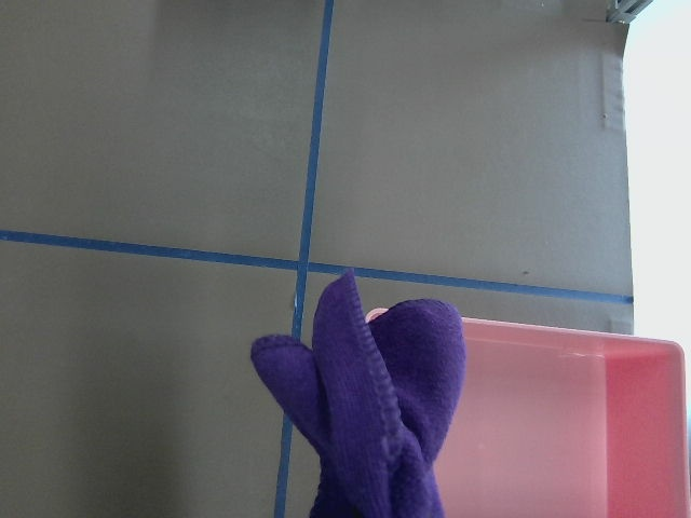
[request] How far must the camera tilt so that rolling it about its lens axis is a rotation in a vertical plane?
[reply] about 75°
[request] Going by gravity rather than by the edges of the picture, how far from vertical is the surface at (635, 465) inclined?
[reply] about 6°
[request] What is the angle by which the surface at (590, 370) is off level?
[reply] about 0°
